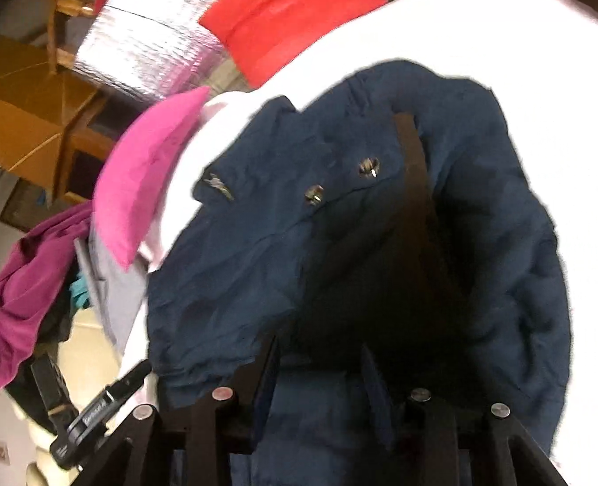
**Could you estimate how far pixel x=514, y=387 is from the camera?**
74 millimetres

**please estimate depth for pixel x=283, y=135**
259 millimetres

**Of pixel x=472, y=322 and pixel x=121, y=248, which lies nearer to the camera?**
pixel x=472, y=322

**How far does the camera sit from pixel x=134, y=190?**
431 millimetres

**What's the depth of pixel x=509, y=383 in this frame?**
76 millimetres

